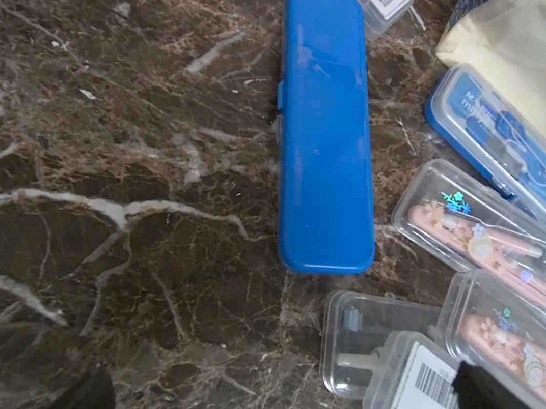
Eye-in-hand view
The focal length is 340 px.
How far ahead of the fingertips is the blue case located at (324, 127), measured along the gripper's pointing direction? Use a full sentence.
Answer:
Moving straight along its axis, the tool tip reaches the level of the blue case located at (324, 127) after 119 mm.
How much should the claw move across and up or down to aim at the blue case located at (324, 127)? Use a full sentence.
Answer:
Aiming the tool tip at the blue case located at (324, 127) without moving forward requires 22 mm to the right and 34 mm up.
